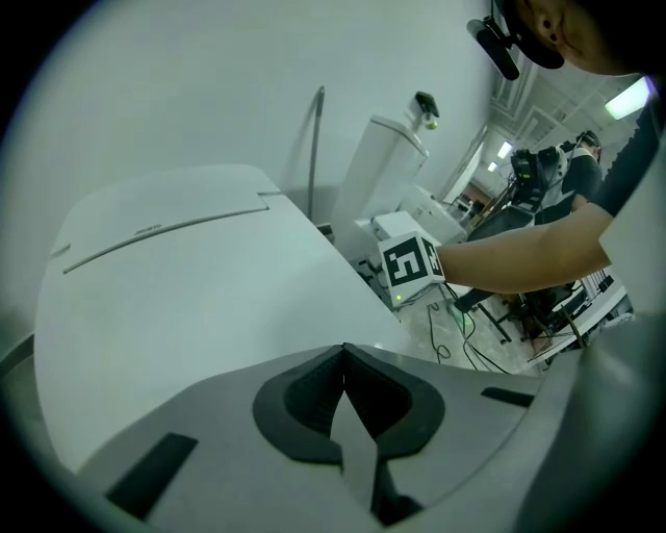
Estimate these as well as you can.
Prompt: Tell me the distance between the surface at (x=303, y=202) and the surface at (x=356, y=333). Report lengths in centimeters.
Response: The distance is about 78.6 cm.

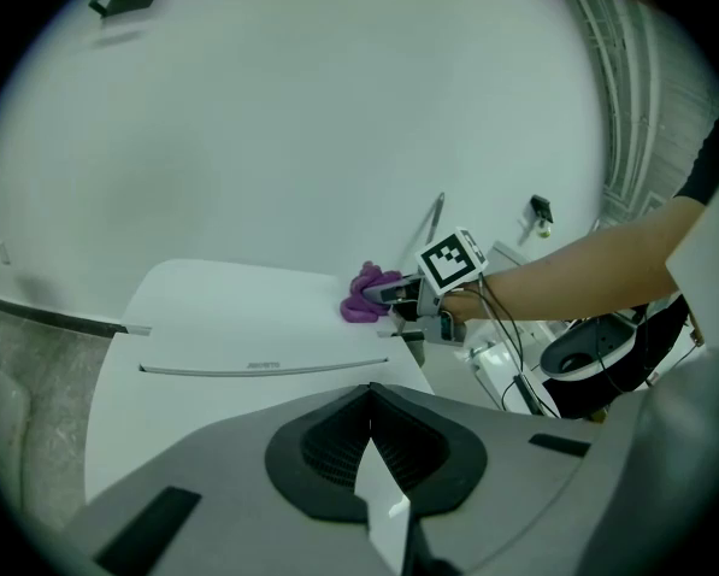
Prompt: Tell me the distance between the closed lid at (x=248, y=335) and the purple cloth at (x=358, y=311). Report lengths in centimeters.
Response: The distance is about 17.2 cm.

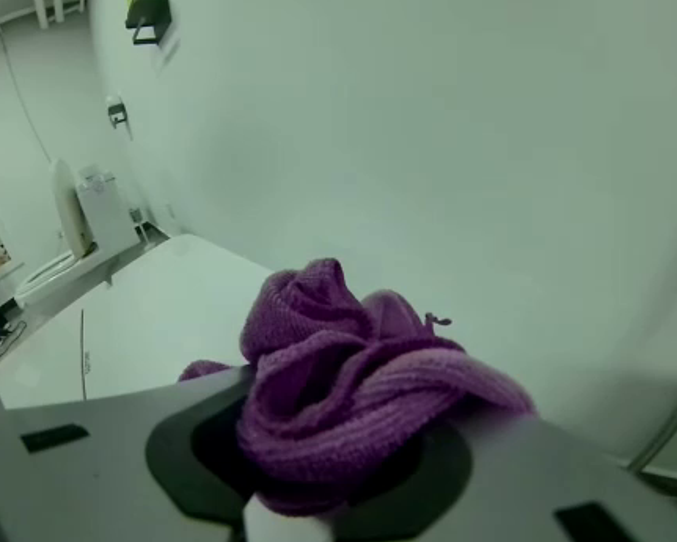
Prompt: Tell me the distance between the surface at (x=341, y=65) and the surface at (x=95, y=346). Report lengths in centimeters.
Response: The distance is about 46.2 cm.

